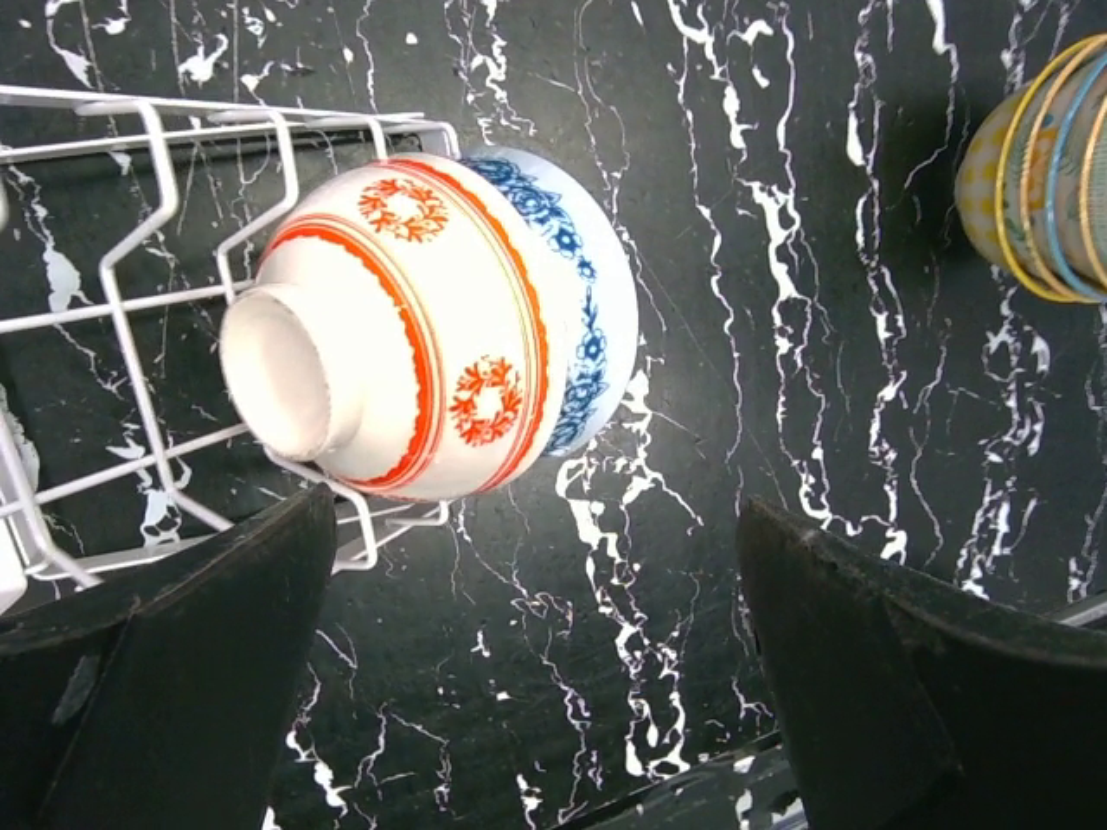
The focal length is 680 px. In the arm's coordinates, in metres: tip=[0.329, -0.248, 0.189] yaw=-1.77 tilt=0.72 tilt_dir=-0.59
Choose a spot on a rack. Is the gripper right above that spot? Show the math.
Rack: at (367, 526)
Going straight down, the gripper lands at: (484, 453)
Error right in the picture ≈ -0.032 m
Error up in the picture ≈ -0.030 m
Picture right, in the arm's axes = (cos(yaw), sin(yaw)) = (cos(-1.77), sin(-1.77)) = (-0.198, -0.980)
Picture up, in the arm's axes = (-sin(yaw), cos(yaw)) = (0.980, -0.198)
Move = error right × picture right + error up × picture up = -0.032 × (-0.198, -0.980) + (-0.030) × (0.980, -0.198) = (-0.023, 0.037) m
Goal = tip + move = (0.329, -0.248) + (-0.023, 0.037) = (0.306, -0.211) m
Length of the move = √((-0.023)² + 0.037²) = 0.044 m
Lined up (within 0.02 m)? 0.044 ≥ 0.02, so no
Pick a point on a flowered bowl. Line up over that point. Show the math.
Flowered bowl: at (547, 197)
Going straight down, the gripper lands at: (484, 453)
Error right in the picture ≈ 0.026 m
Error up in the picture ≈ 0.072 m
Picture right, in the arm's axes = (cos(yaw), sin(yaw)) = (cos(-1.77), sin(-1.77)) = (-0.198, -0.980)
Picture up, in the arm's axes = (-sin(yaw), cos(yaw)) = (0.980, -0.198)
Move = error right × picture right + error up × picture up = 0.026 × (-0.198, -0.980) + 0.072 × (0.980, -0.198) = (0.065, -0.040) m
Goal = tip + move = (0.329, -0.248) + (0.065, -0.040) = (0.394, -0.288) m
Length of the move = √(0.065² + (-0.040)²) = 0.076 m
Lined up to begin with (within 0.02 m)? 0.076 ≥ 0.02, so no
